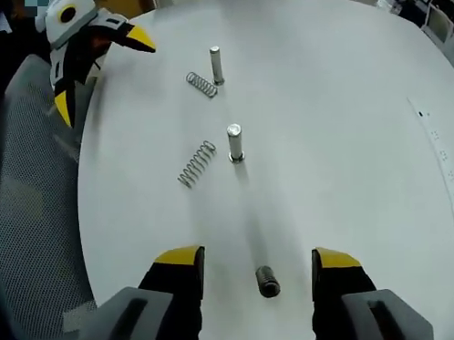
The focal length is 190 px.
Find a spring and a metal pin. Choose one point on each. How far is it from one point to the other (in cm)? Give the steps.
Spring: pixel (194, 169), depth ≈ 20.2 cm
Metal pin: pixel (214, 52), depth ≈ 19.0 cm
Offset in the image plane ≈ 13.5 cm
Depth offset = 20.2 - 19.0 = 1.2 cm
Straight-line distance = sqrt(offset in the image plane^2 + depth offset^2) = sqrt(13.5^2 + 1.2^2) = 13.6 cm
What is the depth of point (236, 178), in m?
0.201
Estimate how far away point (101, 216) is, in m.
0.177
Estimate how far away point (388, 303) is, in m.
0.044
